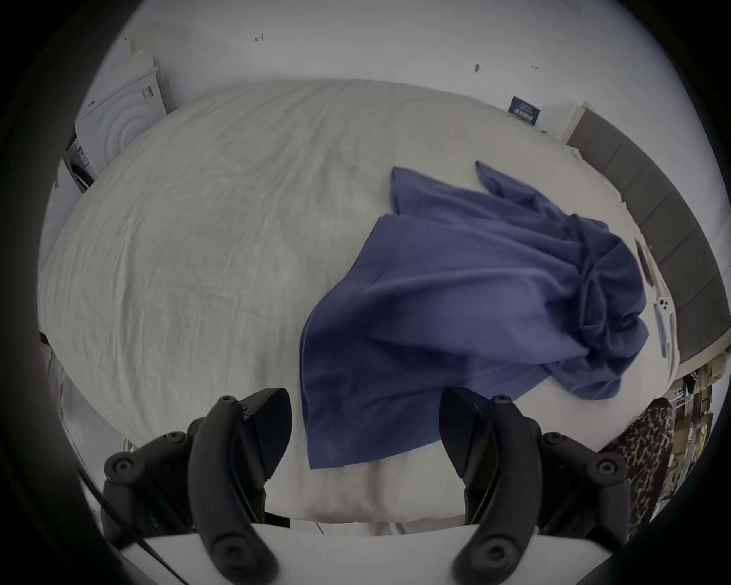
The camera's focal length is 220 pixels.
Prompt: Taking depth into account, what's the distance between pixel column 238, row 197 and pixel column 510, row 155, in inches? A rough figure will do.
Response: about 18 in

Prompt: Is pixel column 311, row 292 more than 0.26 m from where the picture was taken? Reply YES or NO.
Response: NO

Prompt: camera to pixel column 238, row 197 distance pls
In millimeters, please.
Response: about 189 mm

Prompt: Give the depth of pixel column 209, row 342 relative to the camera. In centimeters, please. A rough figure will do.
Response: about 12 cm

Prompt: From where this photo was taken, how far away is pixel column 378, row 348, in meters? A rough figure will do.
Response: about 0.14 m

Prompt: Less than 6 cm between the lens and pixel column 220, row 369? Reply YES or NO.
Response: NO

